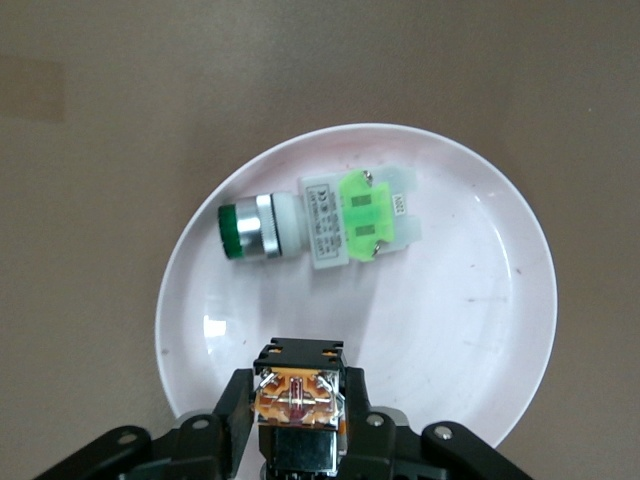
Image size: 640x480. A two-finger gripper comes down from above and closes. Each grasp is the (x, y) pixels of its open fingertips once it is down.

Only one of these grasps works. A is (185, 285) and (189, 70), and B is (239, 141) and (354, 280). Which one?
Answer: B

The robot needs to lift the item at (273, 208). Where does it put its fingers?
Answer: [[376, 278], [412, 104]]

